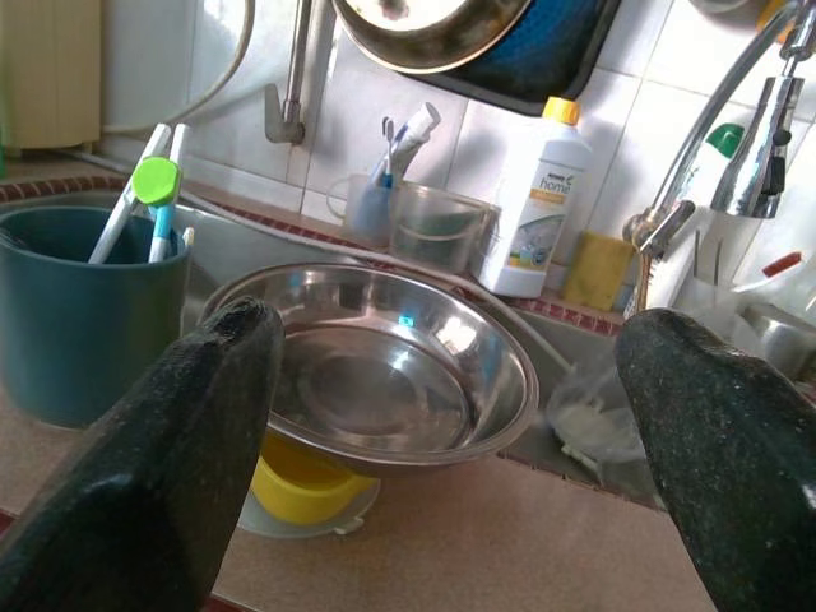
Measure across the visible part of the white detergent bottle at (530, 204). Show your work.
Physical size ≈ 22.3 cm
Edges: (498, 294), (569, 101)
Apparent size = √((569 - 498)² + (294 - 101)²) = 206 px
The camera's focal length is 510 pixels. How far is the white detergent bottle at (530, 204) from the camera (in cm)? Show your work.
Depth = focal length × physical size / apparent size = 510 × 22.3 / 206 = 55.2 cm
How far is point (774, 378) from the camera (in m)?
0.069
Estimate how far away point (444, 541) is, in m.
0.248
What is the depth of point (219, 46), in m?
0.671
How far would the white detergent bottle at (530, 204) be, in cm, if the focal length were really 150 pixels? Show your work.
Depth = focal length × physical size / apparent size = 150 × 22.3 / 206 = 16.2 cm
